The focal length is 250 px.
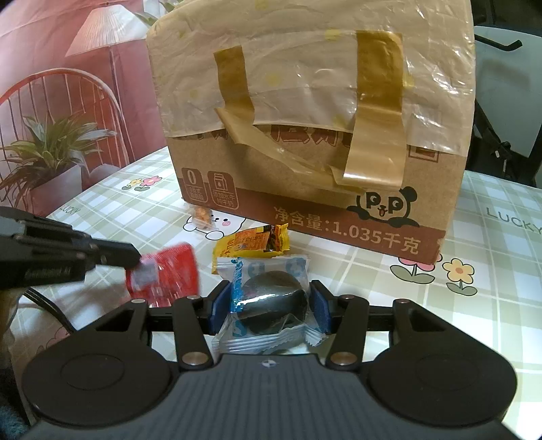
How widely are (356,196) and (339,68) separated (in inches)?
3.56

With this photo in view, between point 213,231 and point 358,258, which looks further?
point 213,231

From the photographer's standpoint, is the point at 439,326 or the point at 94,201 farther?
the point at 94,201

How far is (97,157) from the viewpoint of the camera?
1.586 feet

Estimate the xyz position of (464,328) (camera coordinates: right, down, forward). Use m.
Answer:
(0.129, 0.069, 0.119)

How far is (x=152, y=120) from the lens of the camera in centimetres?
57.2

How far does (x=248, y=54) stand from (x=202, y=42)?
0.049 meters

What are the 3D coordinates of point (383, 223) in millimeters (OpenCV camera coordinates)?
(85, 0, 174)

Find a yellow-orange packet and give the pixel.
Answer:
[253,245]

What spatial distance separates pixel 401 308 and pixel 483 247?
0.177 m

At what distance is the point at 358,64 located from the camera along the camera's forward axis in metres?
0.122

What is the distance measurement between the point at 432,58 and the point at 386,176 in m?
0.081

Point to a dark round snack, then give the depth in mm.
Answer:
[271, 300], 118 mm

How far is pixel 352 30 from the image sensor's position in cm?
11.0

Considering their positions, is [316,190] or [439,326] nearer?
[439,326]

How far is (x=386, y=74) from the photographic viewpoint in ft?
0.382

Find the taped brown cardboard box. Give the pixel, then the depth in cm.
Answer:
(315, 135), 16.5 cm

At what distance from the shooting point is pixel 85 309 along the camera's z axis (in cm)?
17.3

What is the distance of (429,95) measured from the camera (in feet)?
0.357

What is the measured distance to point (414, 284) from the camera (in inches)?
6.28
